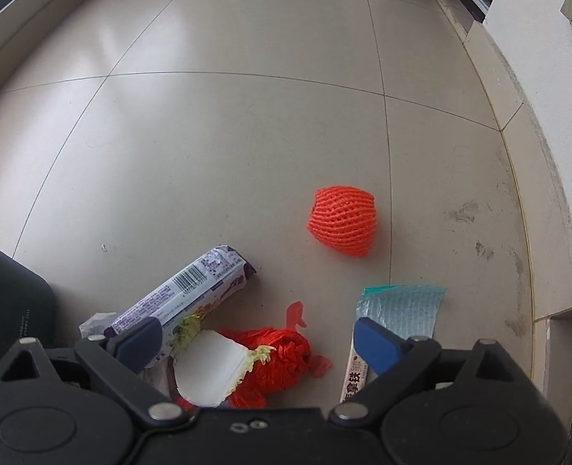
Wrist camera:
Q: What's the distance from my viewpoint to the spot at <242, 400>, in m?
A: 0.291
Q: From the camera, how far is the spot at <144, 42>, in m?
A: 0.628
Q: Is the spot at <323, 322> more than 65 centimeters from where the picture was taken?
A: no
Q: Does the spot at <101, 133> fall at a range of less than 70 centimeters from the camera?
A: yes
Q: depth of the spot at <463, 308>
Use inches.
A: 15.7
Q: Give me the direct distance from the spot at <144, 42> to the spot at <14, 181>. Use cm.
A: 47.1
